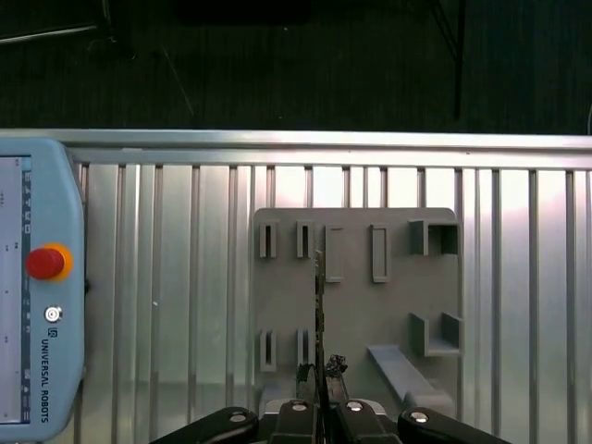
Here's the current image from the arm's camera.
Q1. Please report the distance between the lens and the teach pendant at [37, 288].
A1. Around 34.8 cm

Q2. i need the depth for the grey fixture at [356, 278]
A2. Around 37.4 cm

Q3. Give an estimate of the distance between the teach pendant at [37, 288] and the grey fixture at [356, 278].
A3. Around 31.1 cm

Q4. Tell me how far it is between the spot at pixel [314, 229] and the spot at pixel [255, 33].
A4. Around 103.8 cm

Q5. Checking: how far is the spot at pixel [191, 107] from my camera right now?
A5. Around 116.8 cm

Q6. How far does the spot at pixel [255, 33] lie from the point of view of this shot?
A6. Around 117.9 cm

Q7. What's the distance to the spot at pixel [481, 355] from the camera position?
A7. Around 37.8 cm

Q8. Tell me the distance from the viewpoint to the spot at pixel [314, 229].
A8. Around 36.5 cm

